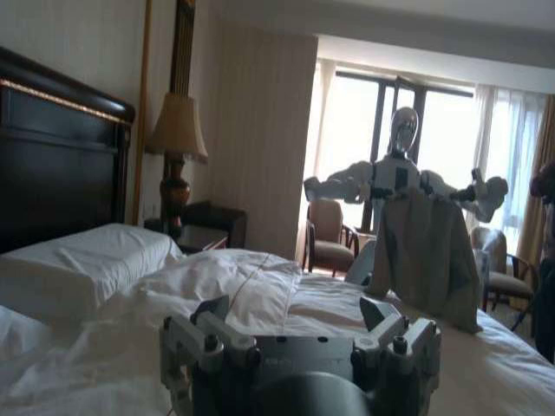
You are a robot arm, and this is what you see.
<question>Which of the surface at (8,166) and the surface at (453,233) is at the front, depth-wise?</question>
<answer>the surface at (8,166)</answer>
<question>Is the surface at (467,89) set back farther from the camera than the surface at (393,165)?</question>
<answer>yes</answer>
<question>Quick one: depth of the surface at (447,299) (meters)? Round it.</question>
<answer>1.3m</answer>
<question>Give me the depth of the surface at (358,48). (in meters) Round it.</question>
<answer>3.2m</answer>
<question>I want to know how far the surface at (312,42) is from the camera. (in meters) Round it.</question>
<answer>3.3m</answer>
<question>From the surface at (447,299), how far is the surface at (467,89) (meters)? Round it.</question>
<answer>3.7m</answer>
